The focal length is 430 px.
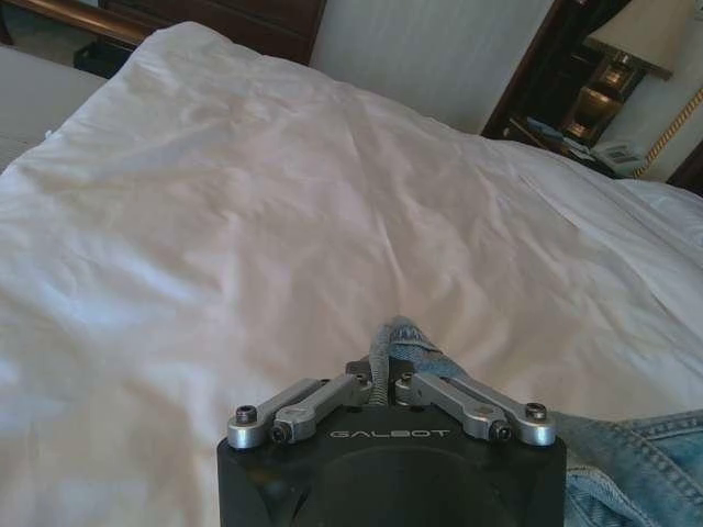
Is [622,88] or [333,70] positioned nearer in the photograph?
[622,88]

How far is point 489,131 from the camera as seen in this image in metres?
3.52

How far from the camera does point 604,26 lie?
6.700ft

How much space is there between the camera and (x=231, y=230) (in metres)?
0.50

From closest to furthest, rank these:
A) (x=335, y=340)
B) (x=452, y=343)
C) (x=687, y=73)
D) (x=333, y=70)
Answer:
(x=335, y=340)
(x=452, y=343)
(x=687, y=73)
(x=333, y=70)

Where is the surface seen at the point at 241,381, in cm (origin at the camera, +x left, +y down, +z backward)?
(9.1, 9.2, -35.3)

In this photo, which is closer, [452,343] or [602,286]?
[452,343]

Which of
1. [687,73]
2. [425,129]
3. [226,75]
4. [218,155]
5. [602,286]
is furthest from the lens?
[687,73]

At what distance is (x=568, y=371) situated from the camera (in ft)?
1.81

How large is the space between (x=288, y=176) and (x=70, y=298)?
0.39 m

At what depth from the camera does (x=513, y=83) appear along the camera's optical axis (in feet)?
10.91

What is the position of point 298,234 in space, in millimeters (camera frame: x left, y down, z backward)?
(69, -43, -544)

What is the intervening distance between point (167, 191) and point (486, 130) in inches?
136.50

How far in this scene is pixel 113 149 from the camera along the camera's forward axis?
1.811 ft

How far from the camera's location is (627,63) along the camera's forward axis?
2.10 metres

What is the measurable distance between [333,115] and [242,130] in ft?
0.93

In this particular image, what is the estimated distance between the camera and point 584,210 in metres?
1.09

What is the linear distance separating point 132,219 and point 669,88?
256.9cm

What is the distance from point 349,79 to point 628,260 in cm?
272.5

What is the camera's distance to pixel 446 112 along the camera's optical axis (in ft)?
11.48

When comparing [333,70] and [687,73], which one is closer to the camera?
[687,73]

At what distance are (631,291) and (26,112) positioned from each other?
4.064 feet

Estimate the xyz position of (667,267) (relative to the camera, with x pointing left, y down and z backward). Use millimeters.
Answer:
(-643, -2, -878)
